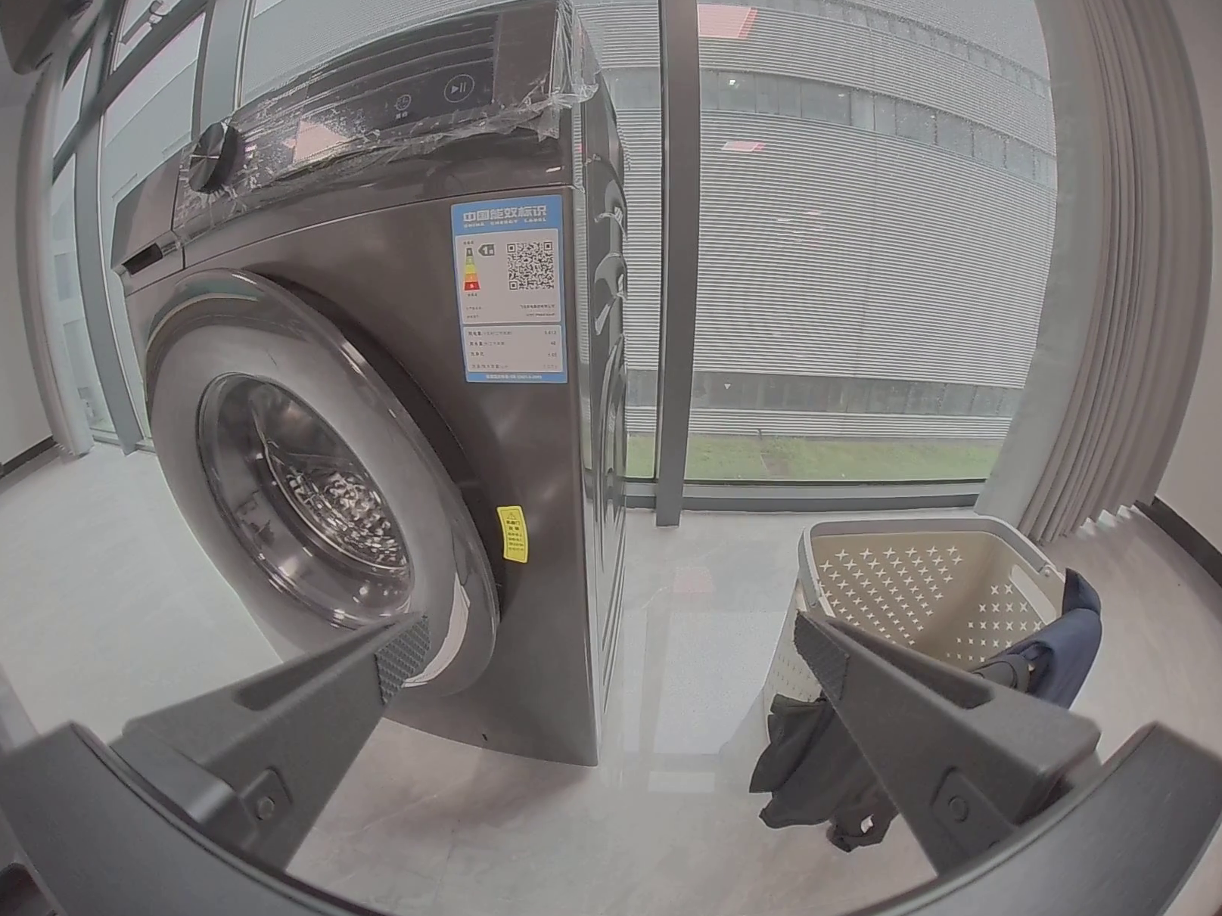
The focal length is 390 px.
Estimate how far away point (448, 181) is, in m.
0.195
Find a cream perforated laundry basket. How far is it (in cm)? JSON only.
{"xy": [953, 586], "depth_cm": 48.0}
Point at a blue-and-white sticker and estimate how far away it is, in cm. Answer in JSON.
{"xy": [508, 239], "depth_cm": 20.5}
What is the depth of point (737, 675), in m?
0.610
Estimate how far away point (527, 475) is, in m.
0.264
